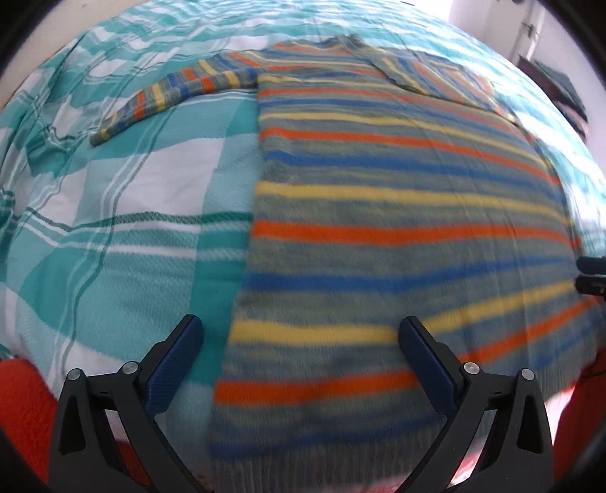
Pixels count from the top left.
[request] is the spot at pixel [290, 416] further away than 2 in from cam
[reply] Yes.
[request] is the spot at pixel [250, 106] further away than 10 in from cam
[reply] No.
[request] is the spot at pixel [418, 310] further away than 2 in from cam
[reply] Yes.
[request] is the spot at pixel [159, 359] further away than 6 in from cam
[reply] No.
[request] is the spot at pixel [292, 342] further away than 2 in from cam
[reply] Yes.
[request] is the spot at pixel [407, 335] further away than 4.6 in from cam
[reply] No.
